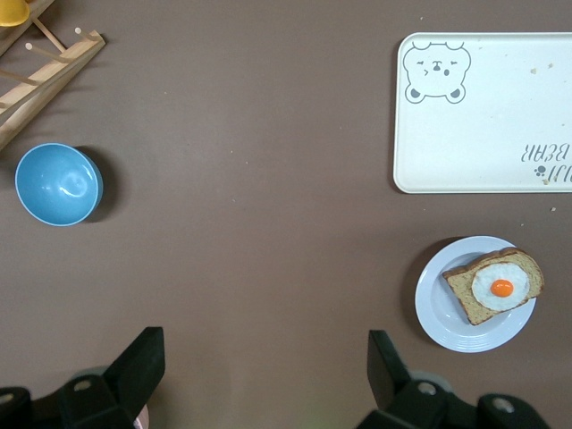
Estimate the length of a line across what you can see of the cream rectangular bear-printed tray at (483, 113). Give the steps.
Actual size ≈ 26.9 cm
Edges: (482, 33), (482, 192)
Apparent size = 192 - 33 = 159 px
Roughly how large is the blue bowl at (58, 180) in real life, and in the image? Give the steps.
Actual size ≈ 13.6 cm
Edges: (29, 212), (86, 155)
Apparent size = √((86 - 29)² + (212 - 155)²) = 81 px
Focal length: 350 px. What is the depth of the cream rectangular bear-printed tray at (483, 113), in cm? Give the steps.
Depth = focal length × actual size / apparent size = 350 × 26.9 / 159 = 59.2 cm
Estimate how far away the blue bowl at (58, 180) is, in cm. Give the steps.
Depth = focal length × actual size / apparent size = 350 × 13.6 / 81 = 58.8 cm
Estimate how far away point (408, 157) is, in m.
0.607
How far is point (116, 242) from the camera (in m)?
0.623
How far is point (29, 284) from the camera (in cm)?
63.2
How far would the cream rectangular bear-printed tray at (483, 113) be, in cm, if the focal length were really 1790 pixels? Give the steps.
Depth = focal length × actual size / apparent size = 1790 × 26.9 / 159 = 302.8 cm
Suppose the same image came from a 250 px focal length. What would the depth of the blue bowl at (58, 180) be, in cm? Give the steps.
Depth = focal length × actual size / apparent size = 250 × 13.6 / 81 = 42.0 cm
